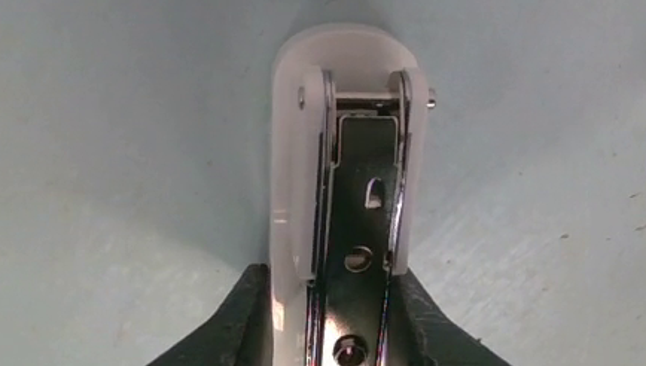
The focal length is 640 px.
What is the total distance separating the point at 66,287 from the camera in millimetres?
147

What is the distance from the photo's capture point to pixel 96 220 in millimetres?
141

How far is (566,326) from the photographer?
18.0 centimetres

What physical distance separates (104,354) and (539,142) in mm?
118

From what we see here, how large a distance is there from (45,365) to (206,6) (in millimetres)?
95

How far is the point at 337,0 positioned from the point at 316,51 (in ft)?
0.037

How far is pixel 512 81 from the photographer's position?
0.143 m

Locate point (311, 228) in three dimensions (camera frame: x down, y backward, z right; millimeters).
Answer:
(9, -120, -2)

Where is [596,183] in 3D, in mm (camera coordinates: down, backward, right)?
(0, -159, 69)

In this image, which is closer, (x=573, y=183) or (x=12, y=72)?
(x=12, y=72)

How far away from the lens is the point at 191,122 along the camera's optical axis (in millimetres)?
135

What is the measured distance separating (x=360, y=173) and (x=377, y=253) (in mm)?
17

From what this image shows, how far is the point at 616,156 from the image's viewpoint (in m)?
0.157

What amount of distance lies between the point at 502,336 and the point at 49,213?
12.2cm

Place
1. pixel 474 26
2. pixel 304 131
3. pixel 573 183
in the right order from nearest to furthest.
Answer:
pixel 304 131
pixel 474 26
pixel 573 183

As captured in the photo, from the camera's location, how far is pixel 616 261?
0.172 metres

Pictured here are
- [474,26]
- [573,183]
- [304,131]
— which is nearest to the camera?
[304,131]

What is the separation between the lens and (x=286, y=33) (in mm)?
130

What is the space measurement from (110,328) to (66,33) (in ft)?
0.232

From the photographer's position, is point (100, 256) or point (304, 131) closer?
point (304, 131)

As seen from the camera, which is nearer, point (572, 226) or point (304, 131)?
point (304, 131)

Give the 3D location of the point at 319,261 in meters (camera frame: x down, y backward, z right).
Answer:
(0.015, -0.122, -0.001)

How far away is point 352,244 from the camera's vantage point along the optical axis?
12.1cm
